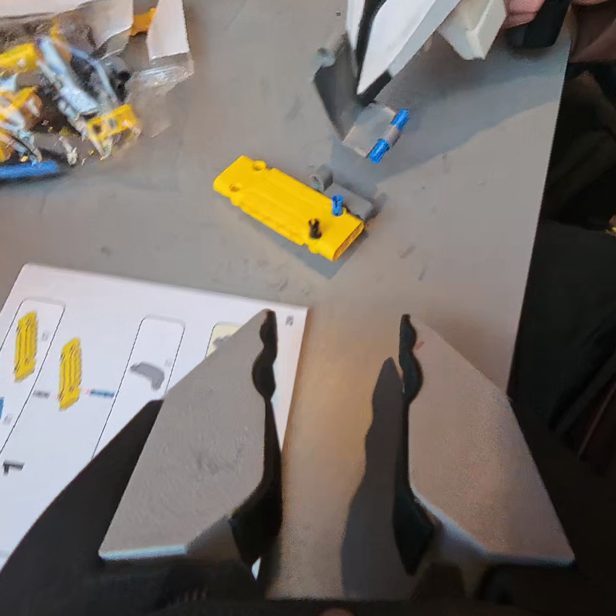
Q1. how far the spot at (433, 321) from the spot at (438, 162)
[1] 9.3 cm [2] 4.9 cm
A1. [1]

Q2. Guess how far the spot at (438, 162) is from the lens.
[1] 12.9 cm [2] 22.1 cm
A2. [2]

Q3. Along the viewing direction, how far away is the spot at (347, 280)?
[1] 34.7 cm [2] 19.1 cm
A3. [2]

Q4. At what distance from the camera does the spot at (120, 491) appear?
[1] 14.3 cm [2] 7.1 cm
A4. [2]

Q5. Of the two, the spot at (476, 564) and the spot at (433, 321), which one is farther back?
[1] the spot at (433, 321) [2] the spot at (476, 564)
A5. [1]

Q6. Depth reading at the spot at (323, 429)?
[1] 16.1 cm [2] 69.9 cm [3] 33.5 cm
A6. [1]

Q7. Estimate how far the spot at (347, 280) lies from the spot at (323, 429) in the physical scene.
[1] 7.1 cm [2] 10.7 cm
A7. [1]

